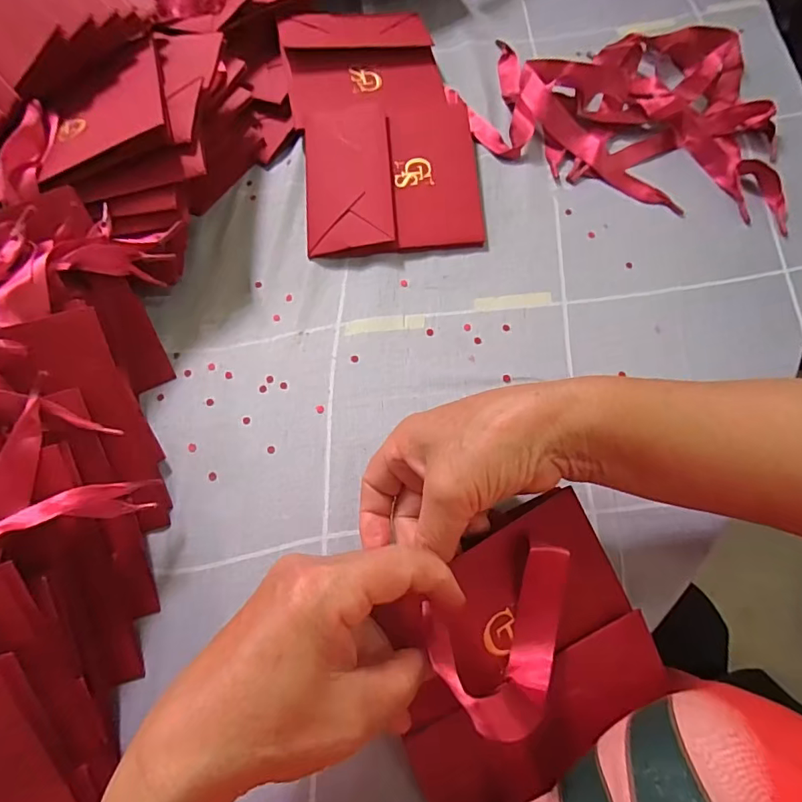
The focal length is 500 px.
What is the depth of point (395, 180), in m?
0.40
